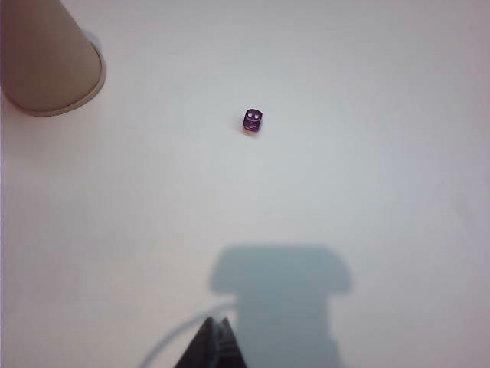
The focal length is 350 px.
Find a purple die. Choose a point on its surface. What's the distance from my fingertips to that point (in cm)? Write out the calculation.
Where the fingertips would meet: pixel (216, 318), depth: about 9.6 cm
Purple die: pixel (253, 119), depth: about 25.0 cm
Ahead = object depth - fingertip depth = 25.0 - 9.6 = 15.4 cm
Right of the fingertips: about 1.2 cm
Down from the fingertips: about -8.3 cm
Distance = sqrt(ahead^2 + right^2 + down^2) = sqrt(15.4^2 + 1.2^2 + (-8.3)^2) = 17.5 cm
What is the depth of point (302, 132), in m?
0.261
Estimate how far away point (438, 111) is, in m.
0.270
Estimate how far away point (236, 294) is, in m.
0.220
